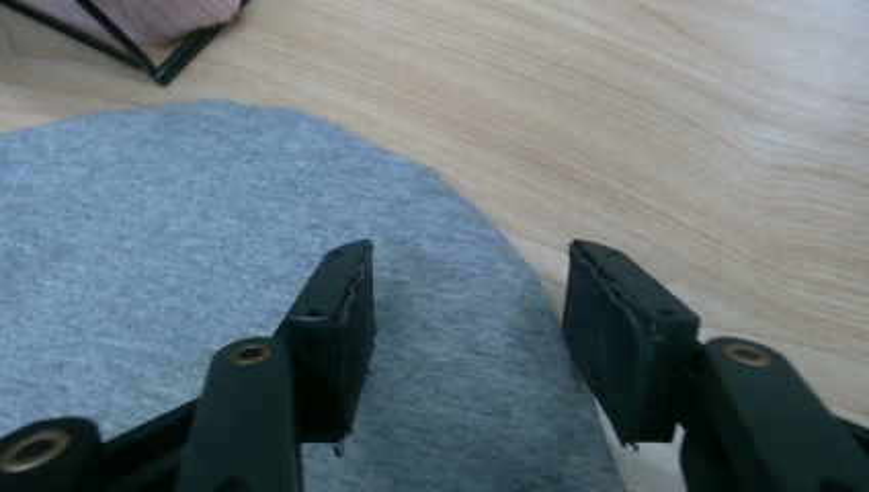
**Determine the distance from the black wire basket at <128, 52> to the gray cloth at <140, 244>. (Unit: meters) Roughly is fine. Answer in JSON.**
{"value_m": 0.06}

